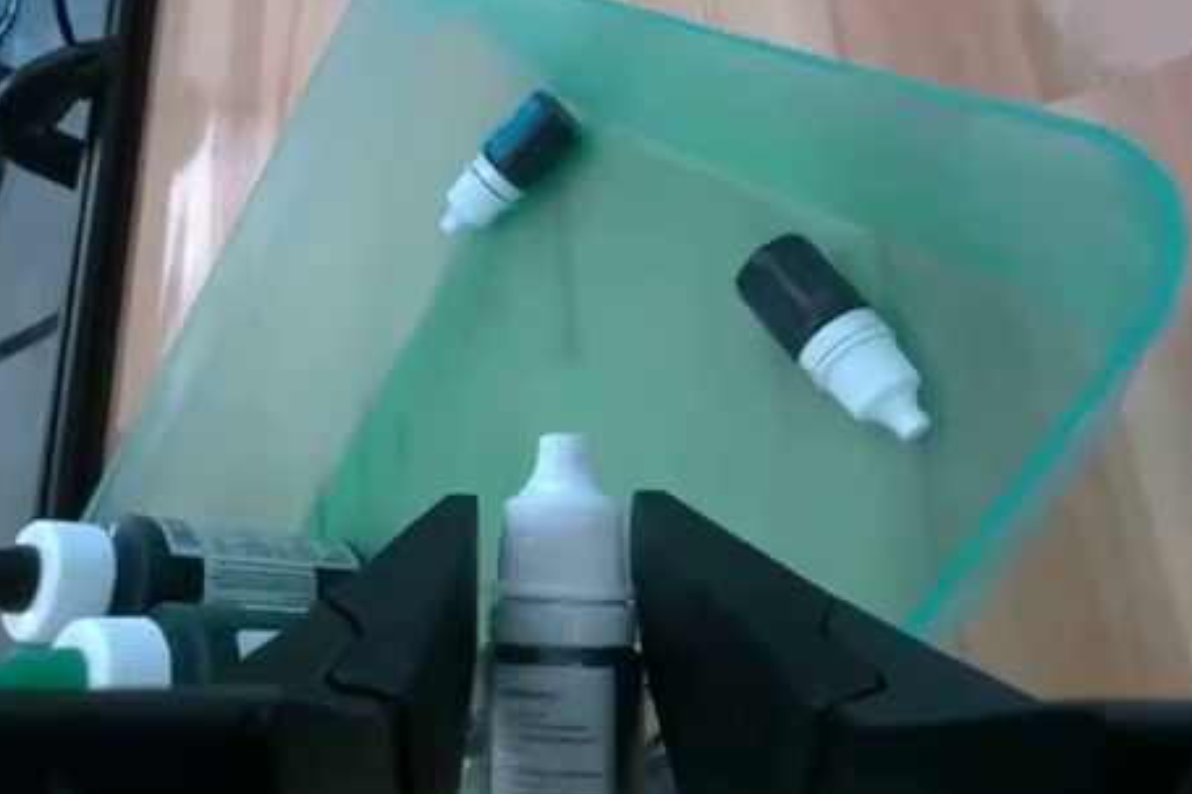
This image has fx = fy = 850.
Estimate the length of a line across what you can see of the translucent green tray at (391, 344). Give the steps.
Actual size: about 19.7 cm
Opposite edges: (240, 225), (1085, 450)
Size in the image = sqrt((1085 - 240)^2 + (450 - 225)^2) = 874 px
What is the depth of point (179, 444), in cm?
24.3
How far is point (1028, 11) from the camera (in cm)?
17.7
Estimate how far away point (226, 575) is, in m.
0.213
